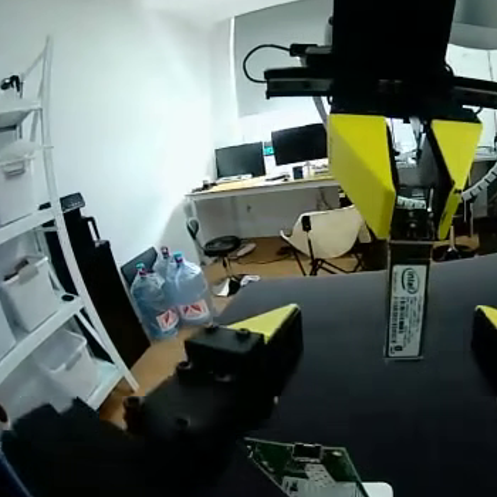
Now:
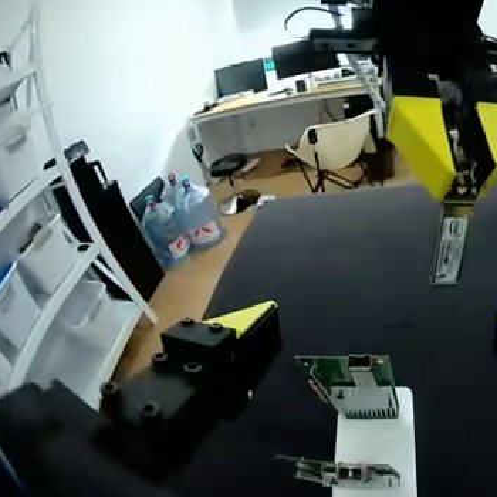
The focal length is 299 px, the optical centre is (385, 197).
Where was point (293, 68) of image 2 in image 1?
[291, 155]
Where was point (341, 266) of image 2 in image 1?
[320, 351]
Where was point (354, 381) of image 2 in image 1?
[306, 473]
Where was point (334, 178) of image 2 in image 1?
[328, 267]
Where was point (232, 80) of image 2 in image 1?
[231, 162]
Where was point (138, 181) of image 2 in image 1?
[131, 248]
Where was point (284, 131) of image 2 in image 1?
[281, 218]
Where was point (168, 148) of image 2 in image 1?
[163, 221]
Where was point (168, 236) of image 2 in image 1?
[156, 307]
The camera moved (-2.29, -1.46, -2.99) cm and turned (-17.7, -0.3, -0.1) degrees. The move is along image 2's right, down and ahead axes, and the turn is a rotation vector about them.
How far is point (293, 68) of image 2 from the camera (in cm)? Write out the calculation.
Same point in image 1: (291, 155)
Lens distortion: too large to triangulate
Depth: about 257.7 cm
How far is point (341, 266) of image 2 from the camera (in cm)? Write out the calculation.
Same point in image 1: (320, 351)
Lens distortion: too large to triangulate
Depth: about 47.3 cm
